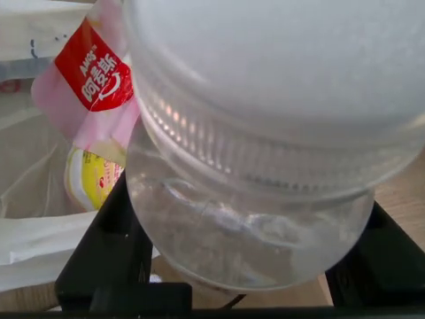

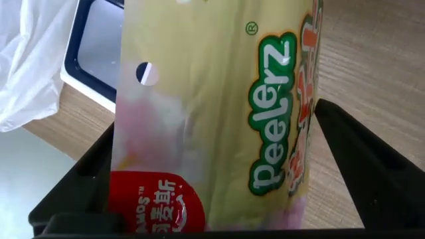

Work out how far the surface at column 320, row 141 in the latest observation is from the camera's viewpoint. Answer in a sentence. It's about 0.201m away.
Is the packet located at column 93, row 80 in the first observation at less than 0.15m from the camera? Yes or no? yes
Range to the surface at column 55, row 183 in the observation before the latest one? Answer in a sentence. The surface at column 55, row 183 in the observation before the latest one sits about 0.222m away.
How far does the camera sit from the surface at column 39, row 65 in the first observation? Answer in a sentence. It's 0.233m away.
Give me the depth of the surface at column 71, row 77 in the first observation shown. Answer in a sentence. The depth is 0.103m.
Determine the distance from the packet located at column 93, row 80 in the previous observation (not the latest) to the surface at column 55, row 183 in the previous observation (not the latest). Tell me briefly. 0.147m
